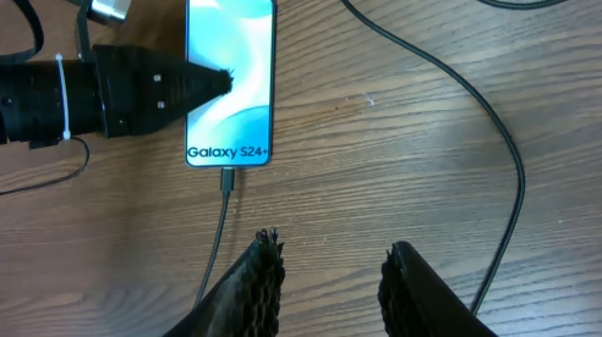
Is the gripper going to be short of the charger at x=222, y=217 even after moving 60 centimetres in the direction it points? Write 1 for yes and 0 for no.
0
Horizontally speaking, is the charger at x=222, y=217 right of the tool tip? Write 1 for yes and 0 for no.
0
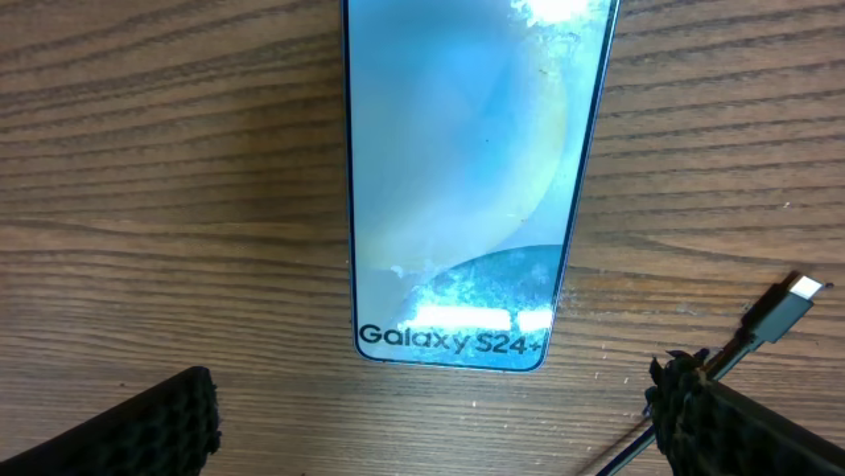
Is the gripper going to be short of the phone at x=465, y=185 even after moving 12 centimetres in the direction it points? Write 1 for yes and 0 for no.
0
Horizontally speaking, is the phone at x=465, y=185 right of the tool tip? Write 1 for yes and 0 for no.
1
